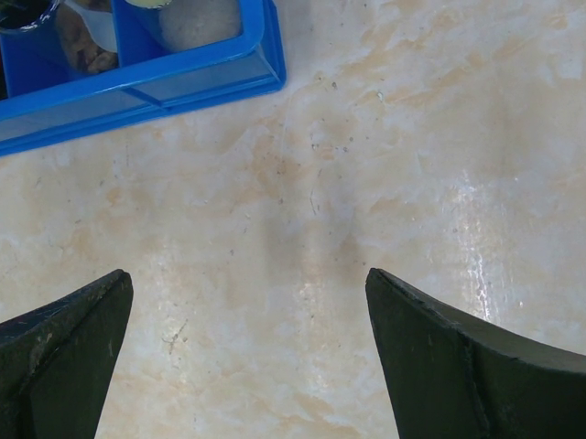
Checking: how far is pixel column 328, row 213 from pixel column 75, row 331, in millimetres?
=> Approximately 192 millimetres.
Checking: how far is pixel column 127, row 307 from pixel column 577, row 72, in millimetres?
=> Approximately 270 millimetres.
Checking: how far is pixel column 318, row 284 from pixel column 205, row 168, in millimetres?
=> Approximately 115 millimetres.
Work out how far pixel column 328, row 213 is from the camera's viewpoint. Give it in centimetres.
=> Approximately 27 centimetres.
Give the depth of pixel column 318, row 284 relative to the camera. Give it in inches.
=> Approximately 11 inches.
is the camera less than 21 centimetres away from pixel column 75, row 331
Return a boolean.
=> True
